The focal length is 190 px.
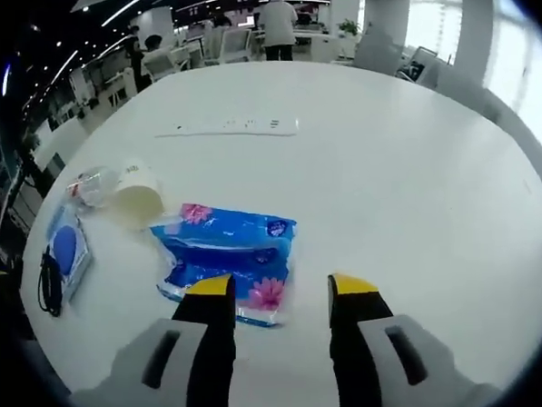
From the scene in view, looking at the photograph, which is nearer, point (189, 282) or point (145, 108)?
point (189, 282)

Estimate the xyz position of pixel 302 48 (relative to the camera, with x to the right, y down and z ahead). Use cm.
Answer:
(44.7, -230.4, 214.4)

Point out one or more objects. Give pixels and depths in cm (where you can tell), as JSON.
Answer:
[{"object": "blue-and-clear pouch", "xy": [65, 250]}, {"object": "paper cup", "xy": [136, 195], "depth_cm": 17.4}, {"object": "white bench", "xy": [412, 180], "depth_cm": 22.2}, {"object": "white power strip", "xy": [236, 124], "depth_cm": 32.5}, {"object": "black cable coil", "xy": [49, 283]}, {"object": "blue tissue pack", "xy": [229, 261], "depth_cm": 15.4}]

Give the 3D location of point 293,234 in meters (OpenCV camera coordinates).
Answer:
(0.022, 0.031, 0.186)

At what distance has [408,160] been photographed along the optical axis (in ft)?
0.813

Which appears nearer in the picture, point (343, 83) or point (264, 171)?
point (264, 171)

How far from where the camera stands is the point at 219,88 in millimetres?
468

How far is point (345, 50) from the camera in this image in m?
1.905

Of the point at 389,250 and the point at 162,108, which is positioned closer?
the point at 389,250

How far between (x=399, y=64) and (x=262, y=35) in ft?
5.372

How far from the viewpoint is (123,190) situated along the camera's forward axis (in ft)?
0.532

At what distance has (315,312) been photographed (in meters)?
0.143

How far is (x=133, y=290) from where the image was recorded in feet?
0.511

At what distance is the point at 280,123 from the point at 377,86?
0.426 meters

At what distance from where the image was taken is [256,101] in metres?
0.383

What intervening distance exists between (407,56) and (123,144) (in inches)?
102.63

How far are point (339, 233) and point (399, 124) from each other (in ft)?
1.011

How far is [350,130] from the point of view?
29.7 centimetres
